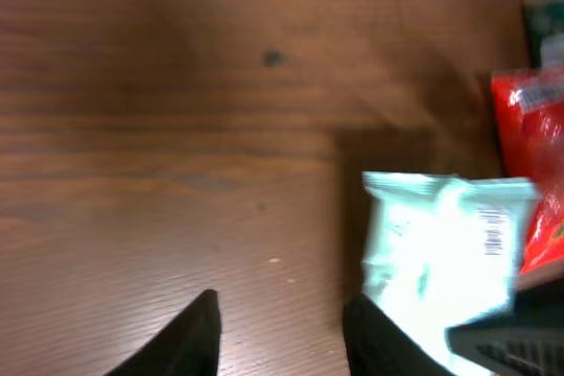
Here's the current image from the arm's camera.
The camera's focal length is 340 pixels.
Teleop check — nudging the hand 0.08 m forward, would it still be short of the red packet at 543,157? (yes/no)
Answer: Yes.
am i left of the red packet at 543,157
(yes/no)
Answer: Yes.
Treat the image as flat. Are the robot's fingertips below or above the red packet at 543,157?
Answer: Below.
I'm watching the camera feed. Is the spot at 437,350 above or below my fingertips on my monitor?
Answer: Below.
